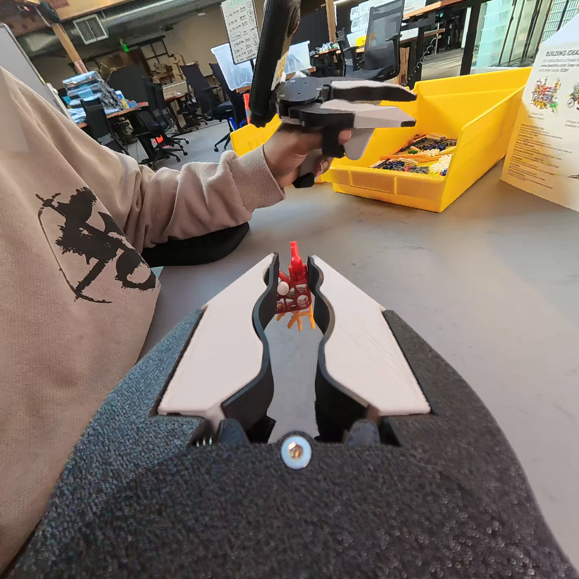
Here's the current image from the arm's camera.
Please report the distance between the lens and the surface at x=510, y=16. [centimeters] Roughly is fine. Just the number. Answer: 372
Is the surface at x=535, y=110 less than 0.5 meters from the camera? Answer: yes
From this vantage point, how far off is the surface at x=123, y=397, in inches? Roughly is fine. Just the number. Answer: 3
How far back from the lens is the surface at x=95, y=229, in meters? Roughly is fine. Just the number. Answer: 0.28
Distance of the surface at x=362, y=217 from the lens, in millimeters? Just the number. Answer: 372
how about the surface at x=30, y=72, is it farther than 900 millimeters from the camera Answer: yes
